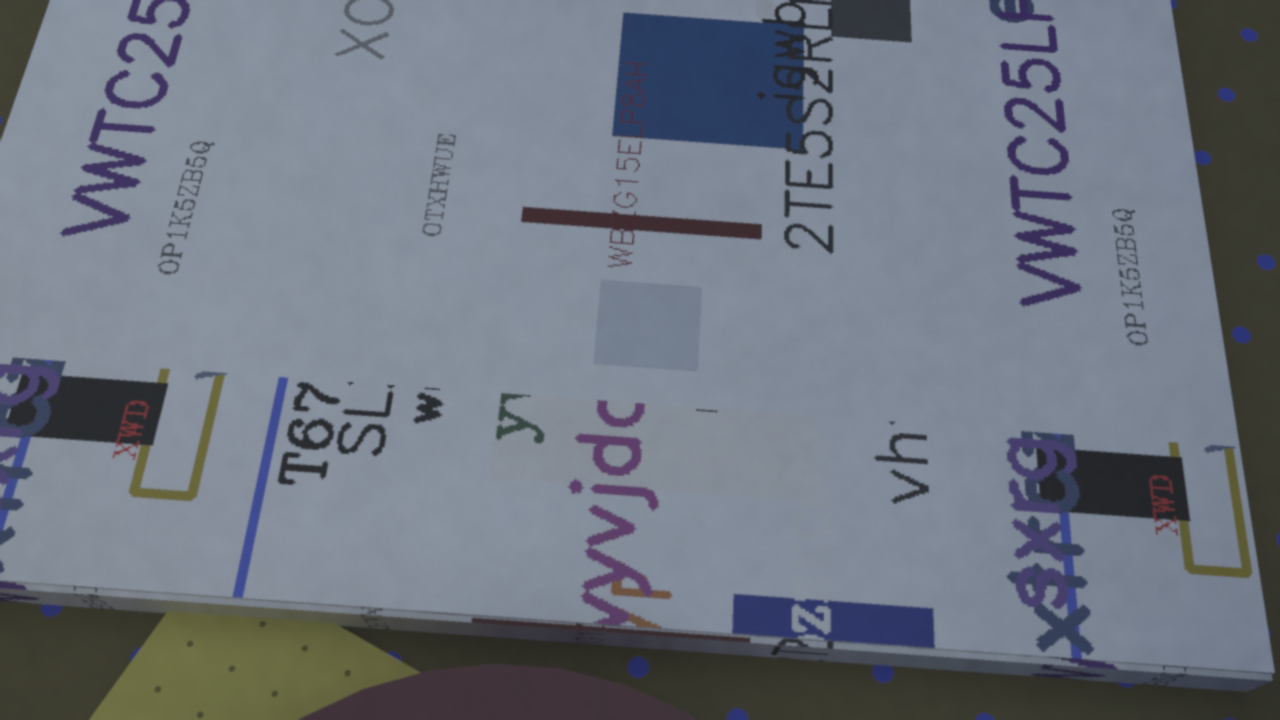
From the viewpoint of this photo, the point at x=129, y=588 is 7.8 inches away.
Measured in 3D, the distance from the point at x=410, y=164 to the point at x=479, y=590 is 3.2 inches.
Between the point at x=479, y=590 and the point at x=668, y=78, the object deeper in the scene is the point at x=668, y=78.
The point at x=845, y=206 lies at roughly 9.2 inches from the camera.
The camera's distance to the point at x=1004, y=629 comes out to 7.8 inches.
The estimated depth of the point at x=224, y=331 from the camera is 8.6 inches.
